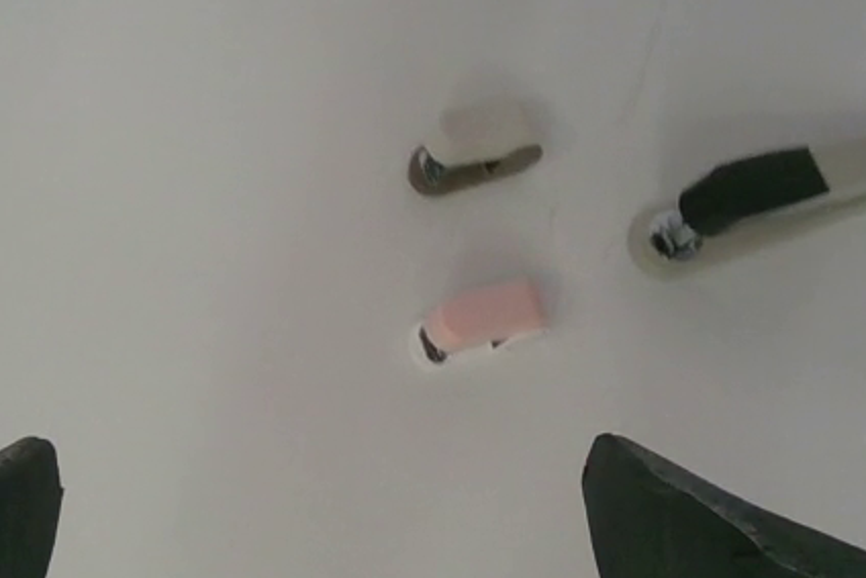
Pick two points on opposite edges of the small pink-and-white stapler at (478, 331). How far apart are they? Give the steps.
True size ≈ 3.0 cm
Edges: (466, 293), (487, 355)
Size in pixels = √((487 - 466)² + (355 - 293)²) = 65 px
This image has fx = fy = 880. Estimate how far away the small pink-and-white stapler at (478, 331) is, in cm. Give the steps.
Depth = focal length · true size / size in pixels = 880 · 3.0 / 65 = 40.6 cm
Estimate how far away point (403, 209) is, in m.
0.446
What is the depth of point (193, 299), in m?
0.429
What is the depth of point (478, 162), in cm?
42.7
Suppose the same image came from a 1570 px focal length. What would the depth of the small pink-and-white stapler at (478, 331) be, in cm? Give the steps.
Depth = focal length · true size / size in pixels = 1570 · 3.0 / 65 = 72.5 cm
